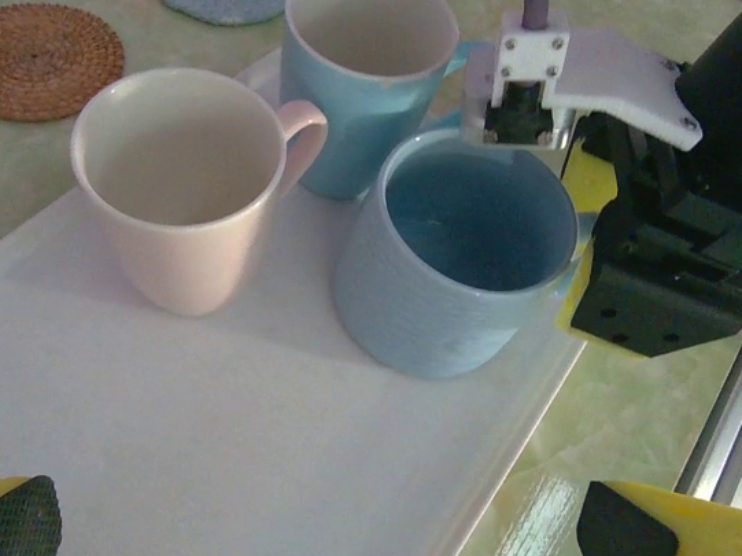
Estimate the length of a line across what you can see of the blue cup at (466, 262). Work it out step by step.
Real span ≈ 8.8 cm
Endpoints: (357, 215), (546, 297)
Span in pixels = sqrt((546 - 357)^2 + (297 - 215)^2) = 206 px
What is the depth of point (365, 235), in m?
0.244
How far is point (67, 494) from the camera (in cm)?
23.9
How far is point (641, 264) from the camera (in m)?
0.192
